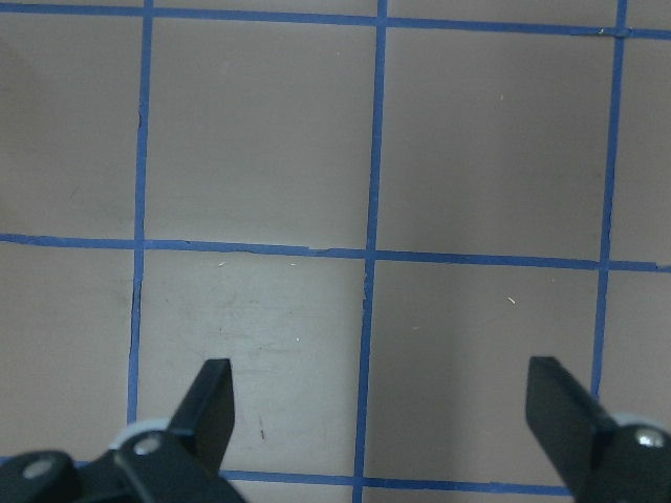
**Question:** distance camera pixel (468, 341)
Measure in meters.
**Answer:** 0.51 meters

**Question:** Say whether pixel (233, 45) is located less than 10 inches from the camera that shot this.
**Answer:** no

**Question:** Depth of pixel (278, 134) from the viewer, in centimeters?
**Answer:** 50 centimeters

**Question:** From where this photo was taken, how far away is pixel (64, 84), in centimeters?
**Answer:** 50 centimeters

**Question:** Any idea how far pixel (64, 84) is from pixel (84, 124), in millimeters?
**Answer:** 46 millimeters

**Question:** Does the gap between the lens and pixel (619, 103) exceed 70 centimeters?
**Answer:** no

